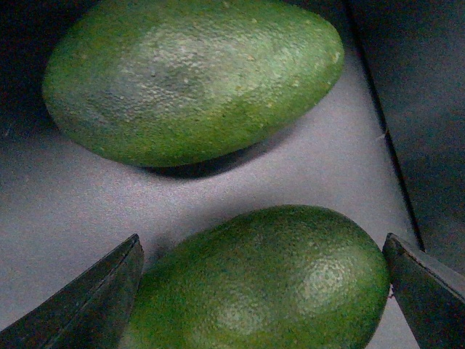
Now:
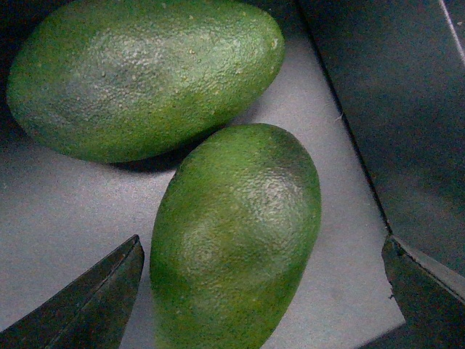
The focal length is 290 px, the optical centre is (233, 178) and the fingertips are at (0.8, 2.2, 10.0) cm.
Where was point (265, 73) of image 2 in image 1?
[321, 88]
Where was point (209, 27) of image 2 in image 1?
[272, 33]
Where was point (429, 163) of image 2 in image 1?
out of view
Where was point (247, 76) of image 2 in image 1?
[303, 90]
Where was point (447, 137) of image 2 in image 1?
out of view
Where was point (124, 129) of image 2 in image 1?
[166, 135]
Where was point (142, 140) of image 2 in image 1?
[182, 148]
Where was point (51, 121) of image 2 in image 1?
[89, 119]
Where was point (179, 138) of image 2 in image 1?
[220, 149]
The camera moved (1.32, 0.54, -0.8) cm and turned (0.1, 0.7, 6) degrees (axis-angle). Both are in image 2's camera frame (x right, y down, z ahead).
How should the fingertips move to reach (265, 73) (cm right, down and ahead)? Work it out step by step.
Match in image 1: (321, 88)
Lens distortion: small
With the camera's turn undone = (321, 88) rotated by (-0.1, -0.7, -6) degrees = (307, 80)
Parallax in x = 307 − 265 = 42 px
Pixels from centre = 307 − 233 = 74 px
Depth = (focal length × move right − pixels from centre × move ahead) / parallax = (290 × 1.32 − 74 × (-0.8)) / 42 = (382.8 − (-59.2)) / 42 = 442 / 42 = 10.5 cm
Right of the camera = (x − centre x) × depth / focal length = (265 − 233) × 10.5 / 290 = 1.2 cm
Down from the camera = (y − centre y) × depth / focal length = (73 − 178) × 10.5 / 290 = -3.8 cm
Offset = (right, down, depth) − fingertips = (1.2, -3.8, 10.5) − (0.8, 2.2, 10.0) = (0.4, -6.0, 0.5) cm
Would closing now pinch that exact spot? no
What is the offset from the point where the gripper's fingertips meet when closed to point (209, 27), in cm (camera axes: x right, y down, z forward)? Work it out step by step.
Match in image 1: (272, 33)
Lens distortion: small
With the camera's turn undone = (272, 33) rotated by (-0.1, -0.7, -6) degrees = (253, 31)
Parallax in x = 253 − 209 = 44 px
Pixels from centre = 253 − 233 = 20 px
Depth = (focal length × move right − pixels from centre × move ahead) / parallax = (290 × 1.32 − 20 × (-0.8)) / 44 = (382.8 − (-16)) / 44 = 398.8 / 44 = 9.1 cm
Right of the camera = (x − centre x) × depth / focal length = (209 − 233) × 9.1 / 290 = -0.8 cm
Down from the camera = (y − centre y) × depth / focal length = (27 − 178) × 9.1 / 290 = -4.7 cm
Offset = (right, down, depth) − fingertips = (-0.8, -4.7, 9.1) − (0.8, 2.2, 10.0) = (-1.6, -6.9, -0.9) cm
Would closing now pinch that exact spot? no
